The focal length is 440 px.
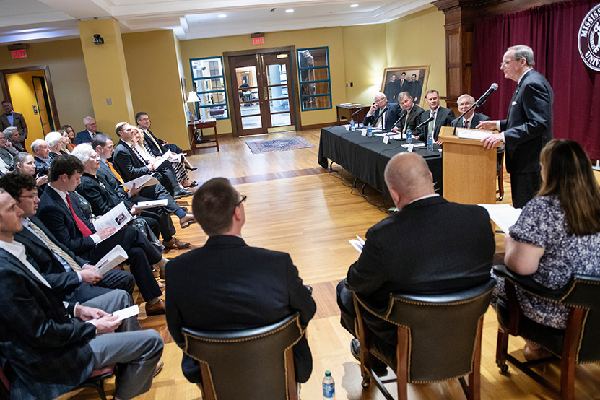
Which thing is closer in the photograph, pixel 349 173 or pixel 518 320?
pixel 518 320

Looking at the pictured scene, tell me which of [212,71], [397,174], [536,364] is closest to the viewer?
[397,174]

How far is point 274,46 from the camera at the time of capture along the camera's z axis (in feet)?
41.2

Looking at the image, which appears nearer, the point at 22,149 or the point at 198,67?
the point at 22,149

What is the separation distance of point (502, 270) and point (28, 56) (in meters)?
12.0

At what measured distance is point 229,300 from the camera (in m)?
1.52

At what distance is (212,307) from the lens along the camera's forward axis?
60.3 inches

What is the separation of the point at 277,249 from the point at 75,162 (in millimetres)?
1969

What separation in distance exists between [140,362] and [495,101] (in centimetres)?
768

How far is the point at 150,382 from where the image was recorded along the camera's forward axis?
2.11 m

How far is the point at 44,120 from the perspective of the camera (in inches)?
541

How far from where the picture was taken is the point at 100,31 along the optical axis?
7303mm

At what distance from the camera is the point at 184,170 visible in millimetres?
6874

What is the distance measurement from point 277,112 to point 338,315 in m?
10.8

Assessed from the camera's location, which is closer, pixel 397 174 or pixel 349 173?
pixel 397 174

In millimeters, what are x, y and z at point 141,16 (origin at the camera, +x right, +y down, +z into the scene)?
(-2679, -3087, 7448)

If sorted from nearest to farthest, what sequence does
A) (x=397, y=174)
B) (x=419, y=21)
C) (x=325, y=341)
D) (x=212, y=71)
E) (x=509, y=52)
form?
(x=397, y=174) < (x=325, y=341) < (x=509, y=52) < (x=419, y=21) < (x=212, y=71)

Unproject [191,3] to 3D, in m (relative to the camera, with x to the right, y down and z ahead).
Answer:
(-1.73, -3.13, 7.04)

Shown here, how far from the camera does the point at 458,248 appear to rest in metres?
1.66

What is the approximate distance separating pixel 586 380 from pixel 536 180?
1628mm

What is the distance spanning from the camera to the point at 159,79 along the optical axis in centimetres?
1024

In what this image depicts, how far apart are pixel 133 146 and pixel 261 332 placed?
174 inches

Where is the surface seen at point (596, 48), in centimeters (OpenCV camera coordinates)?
(379, -194, 564)
